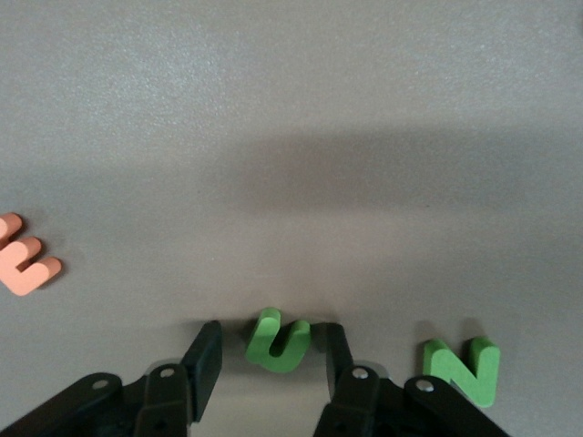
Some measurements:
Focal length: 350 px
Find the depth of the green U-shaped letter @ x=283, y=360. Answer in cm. 15.1 centimetres
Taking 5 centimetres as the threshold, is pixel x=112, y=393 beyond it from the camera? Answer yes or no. yes
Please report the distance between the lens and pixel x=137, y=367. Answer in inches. 6.4 inches
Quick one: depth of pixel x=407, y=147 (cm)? 13.5 centimetres
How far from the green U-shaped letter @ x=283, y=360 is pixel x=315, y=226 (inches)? 2.4 inches
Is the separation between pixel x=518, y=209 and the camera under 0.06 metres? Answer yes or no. no
